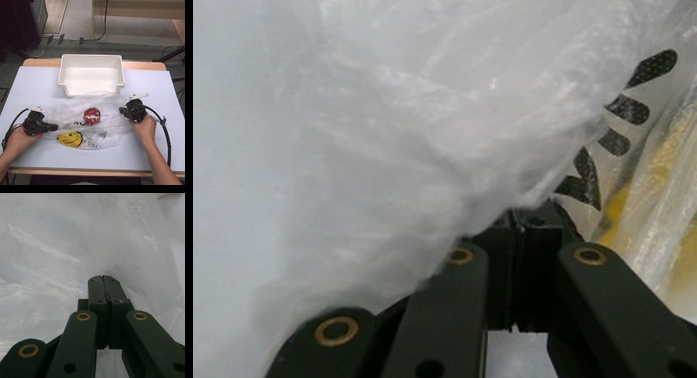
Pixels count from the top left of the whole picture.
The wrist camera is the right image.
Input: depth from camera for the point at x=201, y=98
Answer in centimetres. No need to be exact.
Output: Close to 10 centimetres.
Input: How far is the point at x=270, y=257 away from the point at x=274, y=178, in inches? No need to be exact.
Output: Close to 1 inch.
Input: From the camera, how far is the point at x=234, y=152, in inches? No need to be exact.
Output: Approximately 4 inches.
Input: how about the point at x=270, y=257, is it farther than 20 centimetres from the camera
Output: no
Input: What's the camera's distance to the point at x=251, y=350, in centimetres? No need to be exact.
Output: 9 centimetres from the camera.
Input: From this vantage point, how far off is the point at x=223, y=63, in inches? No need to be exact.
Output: About 4 inches.
